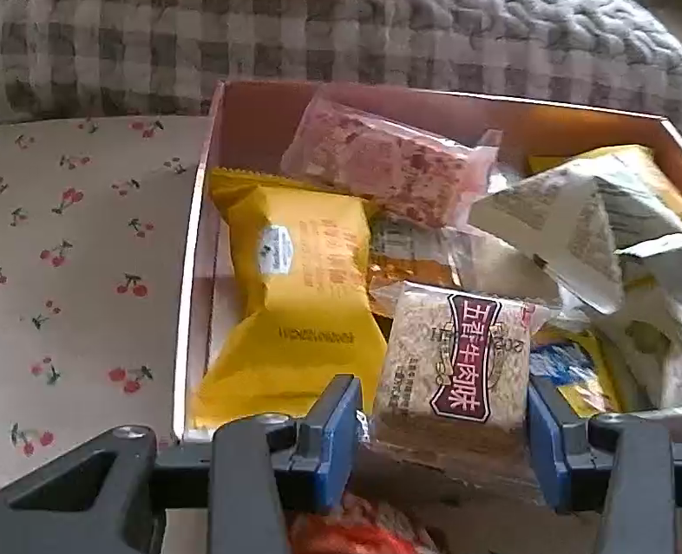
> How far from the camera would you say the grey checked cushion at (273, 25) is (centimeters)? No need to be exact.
35 cm
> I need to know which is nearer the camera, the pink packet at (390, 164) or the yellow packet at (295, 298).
The yellow packet
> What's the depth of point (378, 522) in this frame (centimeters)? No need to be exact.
18 cm
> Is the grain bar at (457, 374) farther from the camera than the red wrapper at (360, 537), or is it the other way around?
The red wrapper
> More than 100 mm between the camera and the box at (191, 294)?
Yes
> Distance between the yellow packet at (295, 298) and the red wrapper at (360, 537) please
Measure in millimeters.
81 mm
